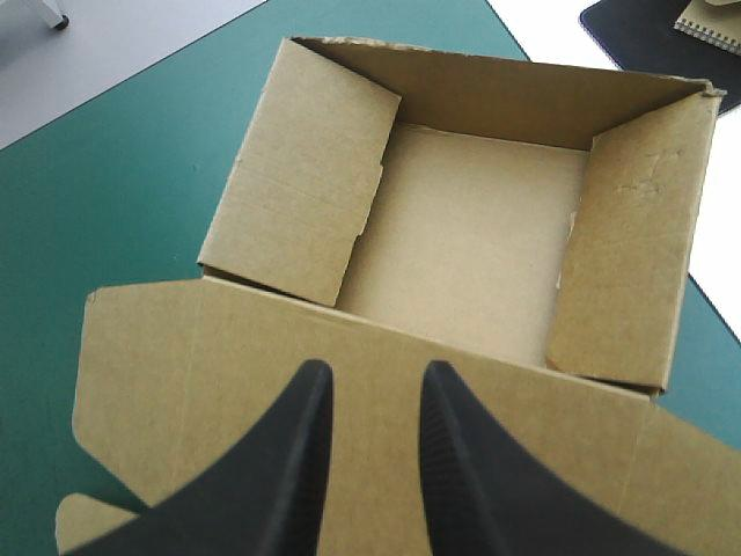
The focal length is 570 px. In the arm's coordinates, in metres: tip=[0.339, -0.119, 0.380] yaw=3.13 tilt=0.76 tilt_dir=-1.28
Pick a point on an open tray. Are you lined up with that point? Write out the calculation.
Open tray: pixel (475, 242)
Where the gripper would land if lowered straight down: (485, 445)
Error right in the image: about 0.001 m
Error up in the image: about 0.145 m
Image right, in the arm's axes = (cos(yaw), sin(yaw)) = (cos(3.13), sin(3.13)) = (-1.000, 0.012)
Image up, in the arm's axes = (-sin(yaw), cos(yaw)) = (-0.012, -1.000)
Move = error right * image right + error up * image up = 0.001 * (-1.000, 0.012) + 0.145 * (-0.012, -1.000) = (-0.003, -0.145) m
New position = tip + move = (0.339, -0.119) + (-0.003, -0.145) = (0.336, -0.264) m
Length of the move = sqrt((-0.003)^2 + (-0.145)^2) = 0.145 m
Lined up (within 0.02 m)? 0.145 >= 0.02, so no
